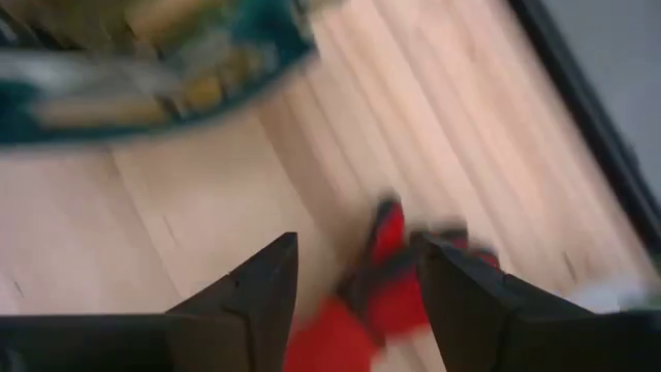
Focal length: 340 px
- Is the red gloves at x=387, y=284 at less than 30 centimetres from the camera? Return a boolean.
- true
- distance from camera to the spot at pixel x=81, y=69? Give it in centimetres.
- Roughly 13.4 centimetres.
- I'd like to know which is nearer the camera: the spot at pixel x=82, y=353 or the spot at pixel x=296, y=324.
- I'd say the spot at pixel x=82, y=353.
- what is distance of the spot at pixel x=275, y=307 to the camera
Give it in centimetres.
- Its depth is about 7.1 centimetres.
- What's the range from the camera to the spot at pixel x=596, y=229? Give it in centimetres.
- 31.4 centimetres or so.
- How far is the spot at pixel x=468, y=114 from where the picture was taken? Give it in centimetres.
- Around 30.8 centimetres.
